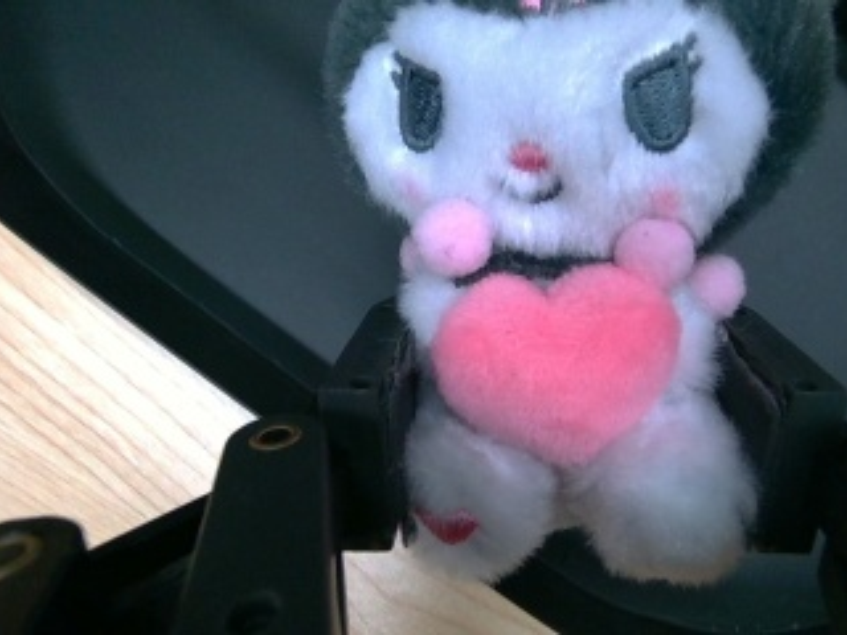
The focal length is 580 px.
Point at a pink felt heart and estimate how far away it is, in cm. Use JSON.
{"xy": [554, 355], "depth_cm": 6.0}
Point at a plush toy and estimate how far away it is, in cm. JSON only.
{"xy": [570, 125], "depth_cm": 5.8}
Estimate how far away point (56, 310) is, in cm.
14.4
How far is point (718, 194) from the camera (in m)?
0.06
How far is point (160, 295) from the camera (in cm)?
14.2
